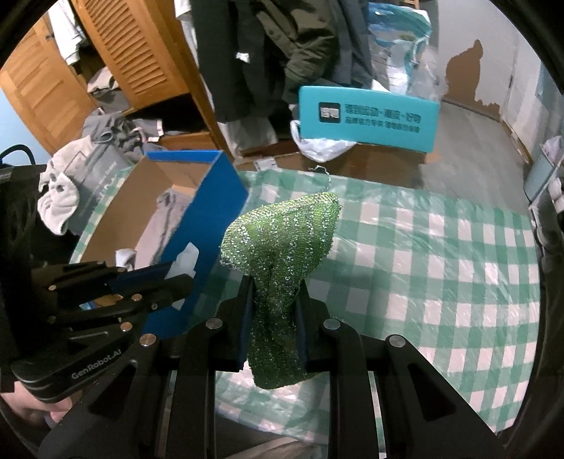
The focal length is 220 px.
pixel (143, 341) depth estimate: 0.063 m
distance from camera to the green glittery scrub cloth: 0.108 m
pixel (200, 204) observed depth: 0.277 m
